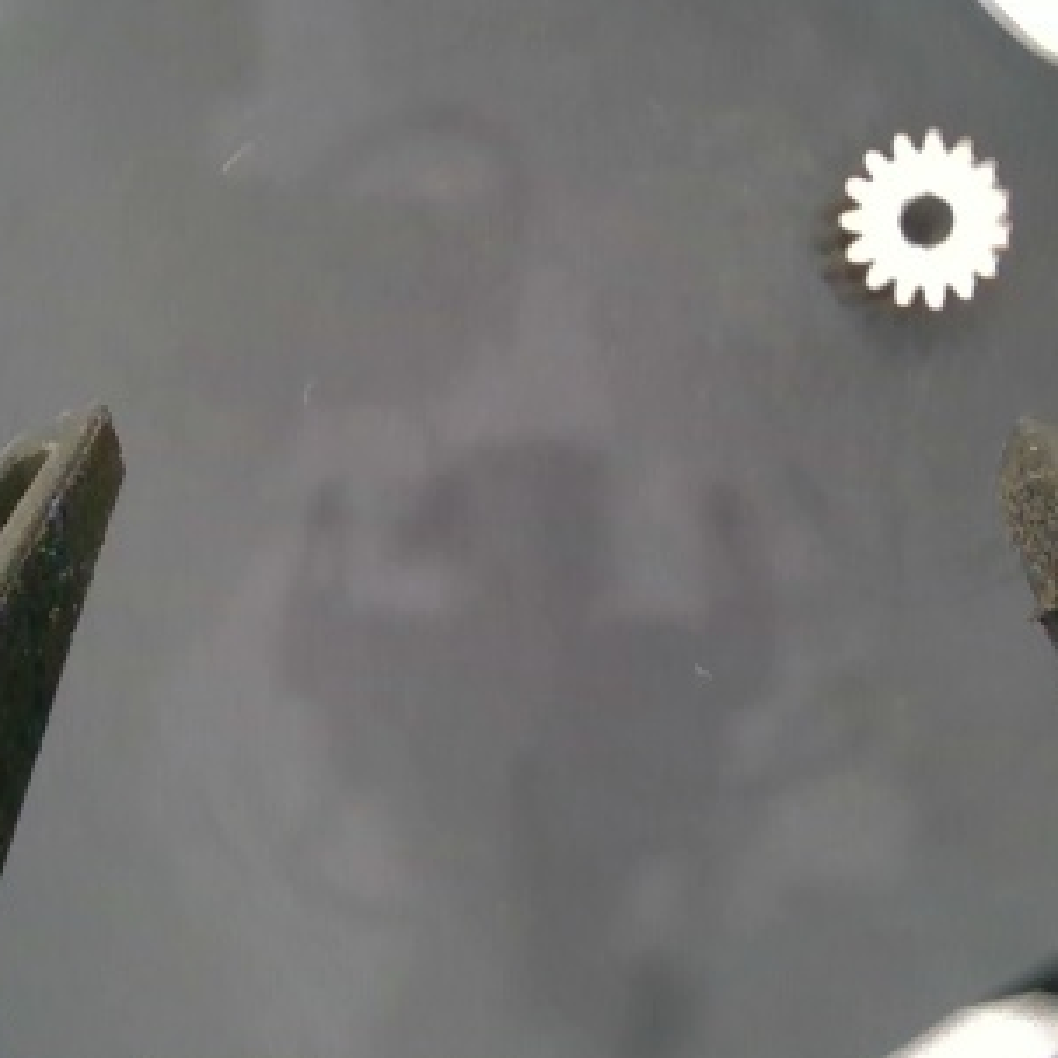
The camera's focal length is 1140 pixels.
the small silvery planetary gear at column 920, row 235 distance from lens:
291 mm
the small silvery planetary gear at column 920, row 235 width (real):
42 mm
